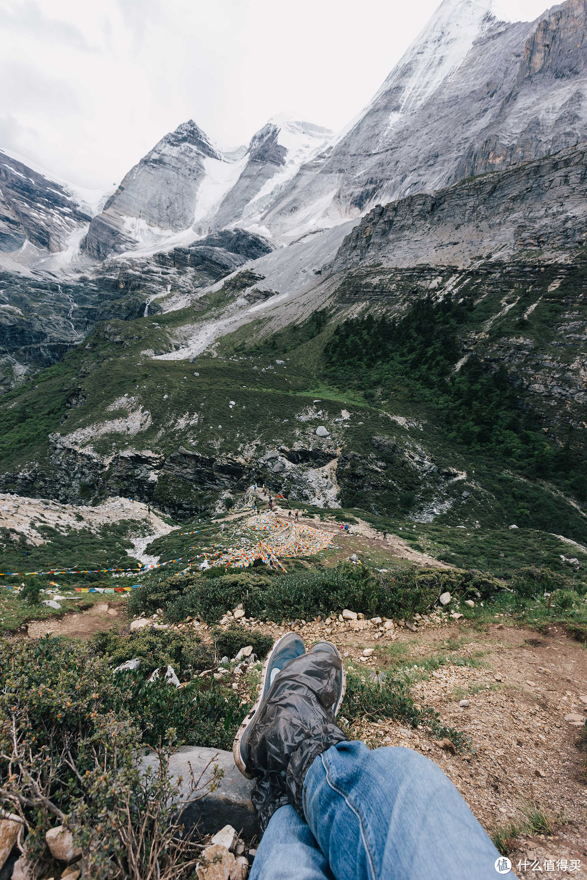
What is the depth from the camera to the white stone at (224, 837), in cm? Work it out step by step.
Edge pixels: (211, 836), (235, 845)
True size across the view ≈ 16.1 cm
Size in pixels = √((235 - 211)² + (845 - 836)²) = 26 px
Focal length ≈ 330 px
Distance from the camera = focal length · true size / size in pixels = 330 · 16.1 / 26 = 204.3 cm
